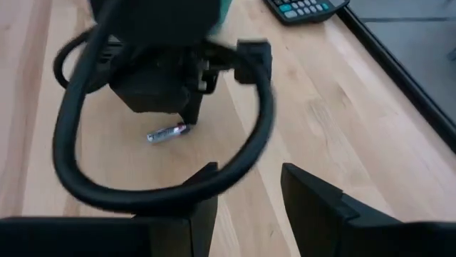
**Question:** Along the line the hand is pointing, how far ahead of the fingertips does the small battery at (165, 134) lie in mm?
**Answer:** 161

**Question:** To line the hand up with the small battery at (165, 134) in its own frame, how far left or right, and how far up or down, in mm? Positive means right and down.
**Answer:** (-88, 48)

